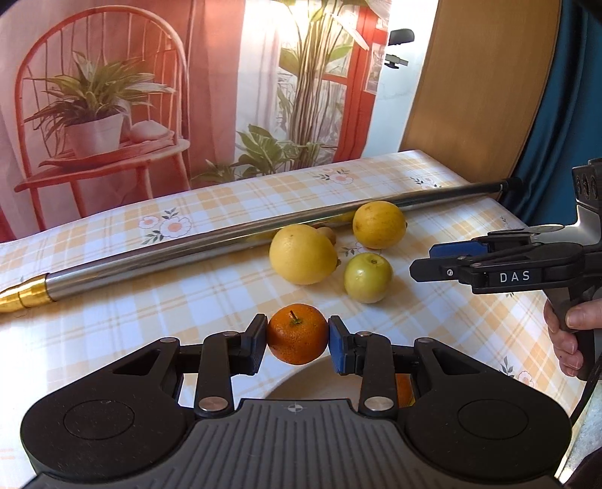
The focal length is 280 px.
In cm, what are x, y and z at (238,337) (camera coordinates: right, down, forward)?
(-2.3, 3.3, 10.7)

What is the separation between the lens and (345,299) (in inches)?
10.55

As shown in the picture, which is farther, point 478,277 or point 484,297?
point 484,297

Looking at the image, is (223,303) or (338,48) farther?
(338,48)

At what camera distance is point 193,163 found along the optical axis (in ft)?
2.073

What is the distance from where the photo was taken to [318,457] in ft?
0.142

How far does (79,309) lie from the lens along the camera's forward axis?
0.691ft

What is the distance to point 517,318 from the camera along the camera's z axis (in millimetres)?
265

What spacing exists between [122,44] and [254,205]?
45.2 cm

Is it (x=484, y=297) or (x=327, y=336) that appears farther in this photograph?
(x=484, y=297)

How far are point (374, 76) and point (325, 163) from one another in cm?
29.2

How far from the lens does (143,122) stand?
50.1cm

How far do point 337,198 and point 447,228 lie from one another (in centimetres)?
17.4

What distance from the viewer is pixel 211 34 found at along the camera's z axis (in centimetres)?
42.7

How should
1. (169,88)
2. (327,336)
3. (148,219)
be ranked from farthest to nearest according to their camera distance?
1. (169,88)
2. (148,219)
3. (327,336)

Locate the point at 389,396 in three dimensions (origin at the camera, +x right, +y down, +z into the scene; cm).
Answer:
(2.4, 3.7, 6.3)

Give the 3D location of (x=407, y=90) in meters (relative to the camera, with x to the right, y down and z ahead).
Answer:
(0.469, -0.687, 0.967)

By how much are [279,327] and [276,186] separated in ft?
0.994

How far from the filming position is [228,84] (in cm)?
53.1

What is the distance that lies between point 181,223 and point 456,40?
0.687m

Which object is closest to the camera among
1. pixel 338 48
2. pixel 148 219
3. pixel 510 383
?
pixel 510 383

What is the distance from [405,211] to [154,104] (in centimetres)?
54.1

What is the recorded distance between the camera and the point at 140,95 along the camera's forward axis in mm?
456
